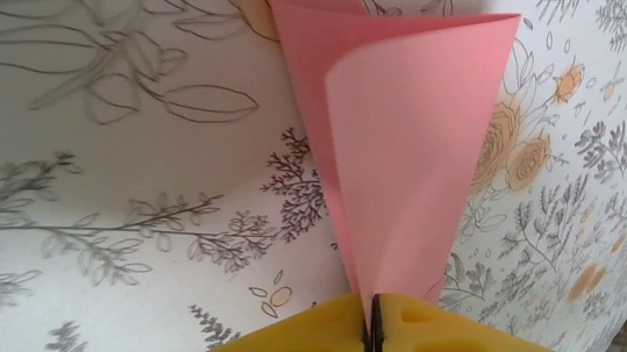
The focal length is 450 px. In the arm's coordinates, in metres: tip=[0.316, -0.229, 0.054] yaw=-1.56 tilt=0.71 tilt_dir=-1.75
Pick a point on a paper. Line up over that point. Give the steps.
Paper: pixel (396, 91)
Spot straight below the gripper: (274, 216)
Offset right in the picture ≈ 0.031 m
Offset up in the picture ≈ 0.032 m
Picture right, in the arm's axes = (cos(yaw), sin(yaw)) = (cos(-1.56), sin(-1.56)) = (0.011, -1.000)
Picture up, in the arm's axes = (-sin(yaw), cos(yaw)) = (1.000, 0.011)
Move = offset right × picture right + offset up × picture up = 0.031 × (0.011, -1.000) + 0.032 × (1.000, 0.011) = (0.032, -0.031) m
Target = tip + move = (0.316, -0.229) + (0.032, -0.031) = (0.348, -0.260) m
Distance to move = √(0.032² + (-0.031)²) = 0.045 m
Lined up before moving (within 0.02 m)? 0.045 ≥ 0.02, so no
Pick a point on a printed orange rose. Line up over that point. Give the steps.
Printed orange rose: pixel (501, 137)
Spot straight below the gripper: (274, 216)
Offset right in the picture ≈ 0.099 m
Offset up in the picture ≈ -0.015 m, ignoring height (the point only appears above the landing spot because of the viewpoint)
Picture right, in the arm's axes = (cos(yaw), sin(yaw)) = (cos(-1.56), sin(-1.56)) = (0.011, -1.000)
Picture up, in the arm's axes = (-sin(yaw), cos(yaw)) = (1.000, 0.011)
Move = offset right × picture right + offset up × picture up = 0.099 × (0.011, -1.000) + (-0.015) × (1.000, 0.011) = (-0.014, -0.099) m
Target = tip + move = (0.316, -0.229) + (-0.014, -0.099) = (0.302, -0.328) m
Distance to move = √((-0.014)² + (-0.099)²) = 0.100 m
Lined up before moving (within 0.02 m)? 0.100 ≥ 0.02, so no
